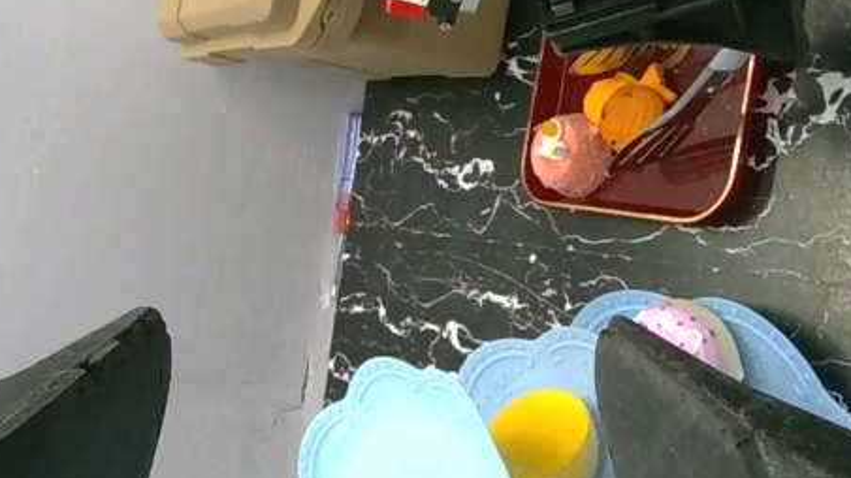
Would a small move of the gripper to the camera's right take it farther from the pink cake @ x=569, y=153? No
If the photo is revealed on screen with an upward wipe, which of the yellow cake @ x=545, y=441 or the pink cake @ x=569, y=153 shows up first? The yellow cake
